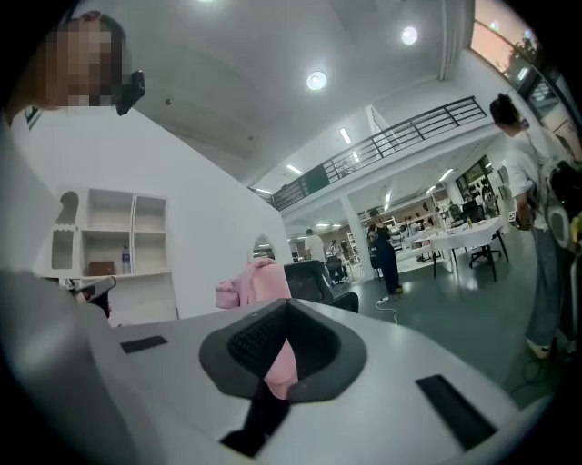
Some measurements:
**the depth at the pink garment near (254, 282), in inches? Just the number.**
11.4

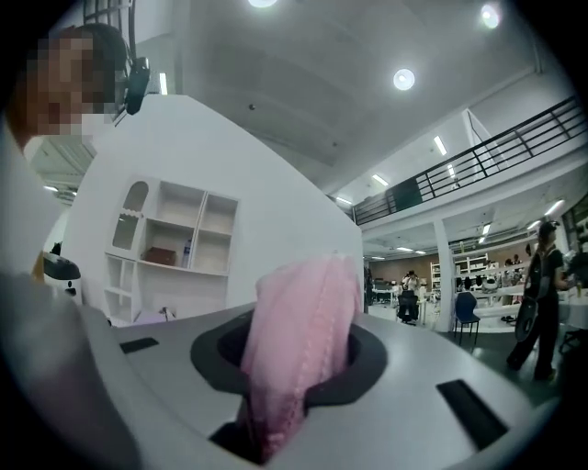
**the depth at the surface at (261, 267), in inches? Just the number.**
52.2

